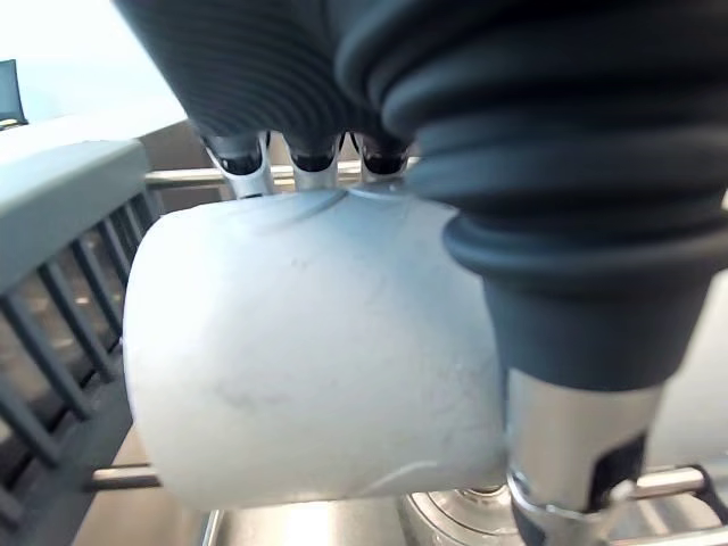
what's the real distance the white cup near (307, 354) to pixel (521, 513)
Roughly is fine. 6 cm
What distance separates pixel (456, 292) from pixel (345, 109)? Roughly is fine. 5 cm
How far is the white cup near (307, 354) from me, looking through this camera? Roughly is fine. 8 cm
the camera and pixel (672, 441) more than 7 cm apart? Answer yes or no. Yes
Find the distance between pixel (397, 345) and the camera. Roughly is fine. 8 cm
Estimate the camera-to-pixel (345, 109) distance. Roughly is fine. 8 cm
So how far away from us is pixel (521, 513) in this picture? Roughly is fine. 8 cm
